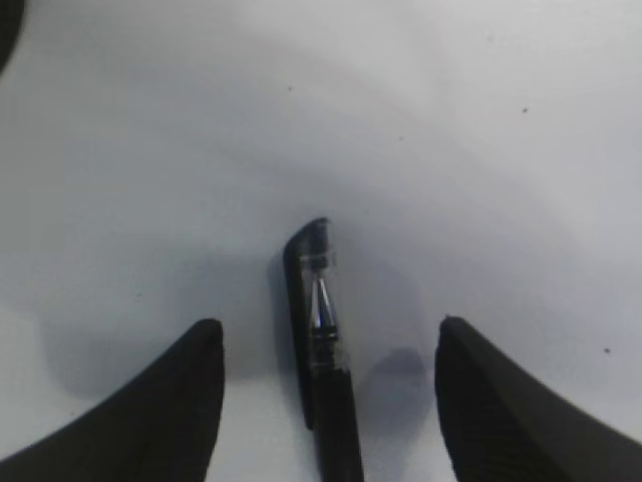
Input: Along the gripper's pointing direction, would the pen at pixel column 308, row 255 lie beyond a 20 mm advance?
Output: No
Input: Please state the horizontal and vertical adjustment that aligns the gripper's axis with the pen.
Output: Go 6 mm to the left and 22 mm up.
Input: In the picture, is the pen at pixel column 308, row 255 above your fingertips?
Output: Yes.
